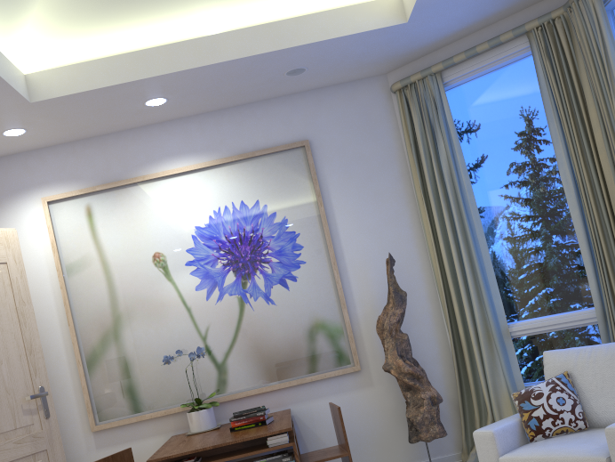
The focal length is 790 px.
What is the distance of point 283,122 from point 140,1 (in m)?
1.23

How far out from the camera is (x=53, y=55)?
4.21 meters

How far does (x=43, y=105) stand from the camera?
4.18 m

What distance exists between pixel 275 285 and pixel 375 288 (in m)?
0.62

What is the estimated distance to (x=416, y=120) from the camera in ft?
15.9

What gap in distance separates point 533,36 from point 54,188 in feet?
9.63

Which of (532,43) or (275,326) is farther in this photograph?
(275,326)

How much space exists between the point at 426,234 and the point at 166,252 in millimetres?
1603

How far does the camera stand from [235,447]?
13.3 feet

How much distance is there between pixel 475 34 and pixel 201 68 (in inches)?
63.3

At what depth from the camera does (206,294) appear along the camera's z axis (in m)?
4.83

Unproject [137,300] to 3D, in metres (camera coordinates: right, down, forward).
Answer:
(-1.04, 0.43, 4.81)

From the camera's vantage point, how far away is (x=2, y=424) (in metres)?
4.24

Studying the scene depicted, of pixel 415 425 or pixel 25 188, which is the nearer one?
pixel 415 425

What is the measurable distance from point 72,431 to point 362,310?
6.30ft

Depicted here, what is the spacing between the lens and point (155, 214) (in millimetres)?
4879

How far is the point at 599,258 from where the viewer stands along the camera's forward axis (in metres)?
4.17

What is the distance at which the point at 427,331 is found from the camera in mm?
4849

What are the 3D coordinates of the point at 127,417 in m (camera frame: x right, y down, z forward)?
(-1.10, 1.13, 4.72)

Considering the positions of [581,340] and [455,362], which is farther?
[455,362]

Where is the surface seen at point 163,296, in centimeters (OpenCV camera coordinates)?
(-88, 40, 482)
